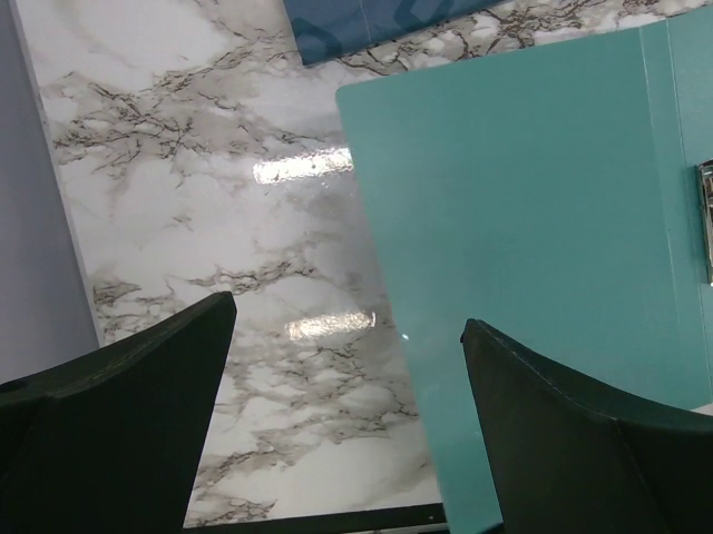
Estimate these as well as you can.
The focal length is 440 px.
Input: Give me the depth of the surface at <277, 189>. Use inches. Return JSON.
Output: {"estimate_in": 13.1}
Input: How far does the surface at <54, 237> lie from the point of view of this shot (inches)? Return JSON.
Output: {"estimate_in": 13.4}
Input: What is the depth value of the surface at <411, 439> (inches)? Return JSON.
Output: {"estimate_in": 14.8}
